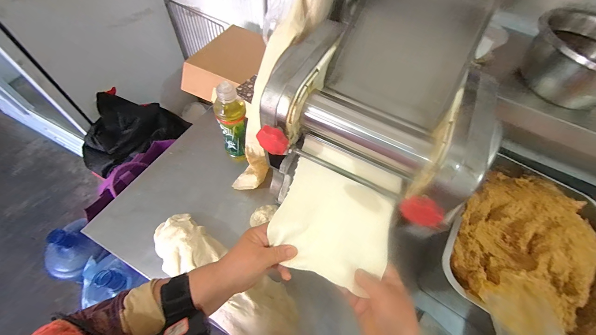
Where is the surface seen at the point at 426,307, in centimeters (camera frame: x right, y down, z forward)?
(26.9, 29.1, 52.6)

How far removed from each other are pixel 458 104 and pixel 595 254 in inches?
15.76

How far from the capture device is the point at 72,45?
2.908 feet

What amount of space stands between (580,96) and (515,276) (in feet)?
1.08

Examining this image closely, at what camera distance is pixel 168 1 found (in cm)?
104.9

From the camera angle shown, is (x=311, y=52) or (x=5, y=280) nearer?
(x=311, y=52)

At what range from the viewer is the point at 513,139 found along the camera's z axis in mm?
835

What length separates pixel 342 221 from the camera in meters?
0.38

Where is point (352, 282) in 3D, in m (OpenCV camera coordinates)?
(0.074, 0.156, 0.343)

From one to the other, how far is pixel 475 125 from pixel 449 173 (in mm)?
78

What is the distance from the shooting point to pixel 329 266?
1.160ft

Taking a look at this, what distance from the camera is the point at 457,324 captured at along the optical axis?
513 mm

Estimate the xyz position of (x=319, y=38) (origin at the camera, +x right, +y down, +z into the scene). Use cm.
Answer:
(3.3, -19.9, 38.9)

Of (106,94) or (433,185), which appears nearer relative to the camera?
(433,185)

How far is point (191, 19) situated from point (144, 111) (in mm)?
454

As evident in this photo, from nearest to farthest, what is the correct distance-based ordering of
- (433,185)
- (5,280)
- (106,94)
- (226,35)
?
(433,185) < (226,35) < (106,94) < (5,280)

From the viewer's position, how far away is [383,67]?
1.337 feet

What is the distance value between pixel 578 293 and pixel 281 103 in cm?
57.4

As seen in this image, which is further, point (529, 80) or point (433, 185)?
point (529, 80)

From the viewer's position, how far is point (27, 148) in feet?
4.86

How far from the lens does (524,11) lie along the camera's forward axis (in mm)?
563

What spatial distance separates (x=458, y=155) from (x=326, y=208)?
185mm

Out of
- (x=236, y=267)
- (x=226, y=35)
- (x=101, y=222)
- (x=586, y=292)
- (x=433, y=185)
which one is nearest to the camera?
(x=433, y=185)
